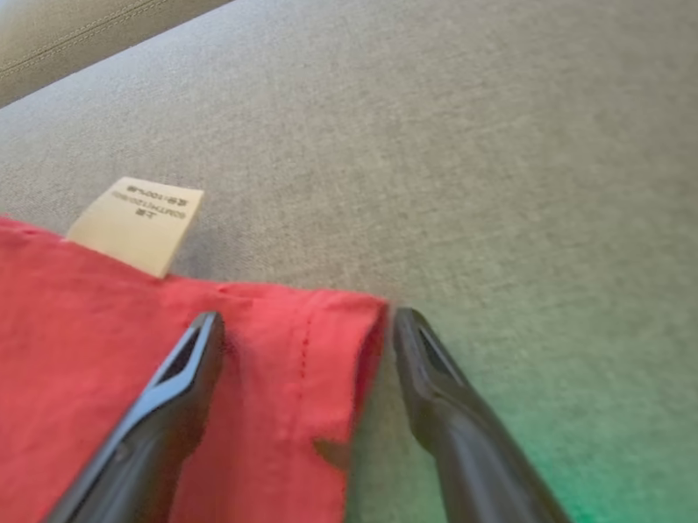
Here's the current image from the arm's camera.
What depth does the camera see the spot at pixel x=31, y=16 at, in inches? 16 inches
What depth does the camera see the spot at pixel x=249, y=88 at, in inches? 7 inches
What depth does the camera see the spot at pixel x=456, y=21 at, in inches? 6 inches
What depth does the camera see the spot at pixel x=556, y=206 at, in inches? 4 inches
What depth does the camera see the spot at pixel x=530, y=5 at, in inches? 6 inches
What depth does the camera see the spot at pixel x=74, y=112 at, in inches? 8 inches
